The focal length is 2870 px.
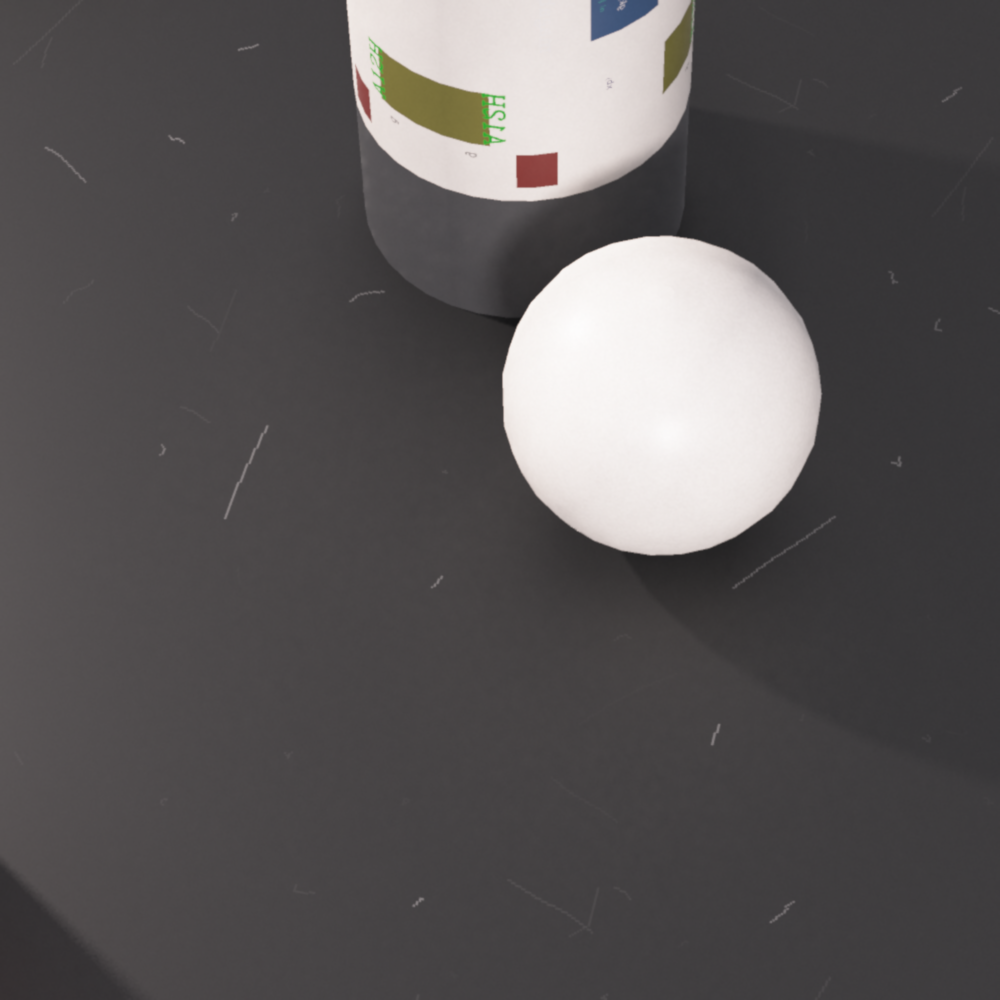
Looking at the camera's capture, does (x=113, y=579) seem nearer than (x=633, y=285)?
No

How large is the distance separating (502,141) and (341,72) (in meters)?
0.11

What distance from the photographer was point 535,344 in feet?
1.92

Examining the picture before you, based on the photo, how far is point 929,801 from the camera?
58.1 cm

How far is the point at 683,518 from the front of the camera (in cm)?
58.1

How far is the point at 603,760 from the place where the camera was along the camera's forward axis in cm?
58.8

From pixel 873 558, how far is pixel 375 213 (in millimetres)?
142

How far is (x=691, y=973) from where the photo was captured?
0.56 meters

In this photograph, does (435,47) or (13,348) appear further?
(13,348)

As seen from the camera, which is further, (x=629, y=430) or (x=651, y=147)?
(x=651, y=147)

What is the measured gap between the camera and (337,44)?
711 mm

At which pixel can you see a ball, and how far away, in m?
(661, 395), 0.568 m

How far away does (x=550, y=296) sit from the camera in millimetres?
589

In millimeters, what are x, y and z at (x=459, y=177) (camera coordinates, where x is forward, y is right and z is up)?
(624, -9, 70)

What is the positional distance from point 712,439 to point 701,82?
0.520ft

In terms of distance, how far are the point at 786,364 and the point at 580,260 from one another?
0.05 m

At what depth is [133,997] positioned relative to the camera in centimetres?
55.9

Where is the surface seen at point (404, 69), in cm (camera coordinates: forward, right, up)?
(60.6, -2.0, 9.1)
